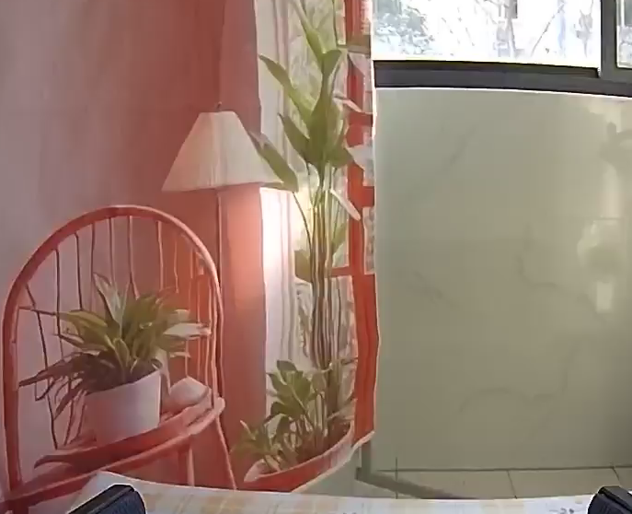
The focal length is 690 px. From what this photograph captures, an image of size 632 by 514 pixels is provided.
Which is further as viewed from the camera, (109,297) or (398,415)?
(398,415)

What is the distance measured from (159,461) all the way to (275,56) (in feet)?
2.290

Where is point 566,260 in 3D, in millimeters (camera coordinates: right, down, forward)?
(608, 0, 1603)

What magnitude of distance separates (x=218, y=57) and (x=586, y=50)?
1.042 m

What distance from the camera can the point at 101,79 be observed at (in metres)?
0.877

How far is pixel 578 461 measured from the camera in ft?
5.518

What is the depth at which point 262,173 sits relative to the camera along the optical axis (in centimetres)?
116.5

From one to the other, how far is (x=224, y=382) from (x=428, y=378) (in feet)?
2.277

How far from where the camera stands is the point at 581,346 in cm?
163.3

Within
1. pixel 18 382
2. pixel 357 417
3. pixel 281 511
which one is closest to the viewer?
pixel 281 511

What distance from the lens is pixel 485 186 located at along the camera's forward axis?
159.1cm

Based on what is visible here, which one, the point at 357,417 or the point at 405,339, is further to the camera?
the point at 405,339

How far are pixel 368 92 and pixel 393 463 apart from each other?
93.1cm

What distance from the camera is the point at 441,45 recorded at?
65.40 inches

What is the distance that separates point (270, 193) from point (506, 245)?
2.245 feet

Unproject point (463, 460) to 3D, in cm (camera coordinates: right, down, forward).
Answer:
(38.0, 52.4, 170.3)

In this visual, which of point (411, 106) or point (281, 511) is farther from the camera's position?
point (411, 106)

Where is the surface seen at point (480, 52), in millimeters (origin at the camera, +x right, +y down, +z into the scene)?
(407, -522, 1657)

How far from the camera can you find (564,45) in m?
1.628

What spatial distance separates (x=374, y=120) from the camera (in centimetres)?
158.3

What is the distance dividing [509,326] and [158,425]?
95.9cm

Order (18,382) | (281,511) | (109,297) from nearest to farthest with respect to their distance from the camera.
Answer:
(281,511)
(18,382)
(109,297)

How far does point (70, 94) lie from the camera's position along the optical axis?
2.751ft
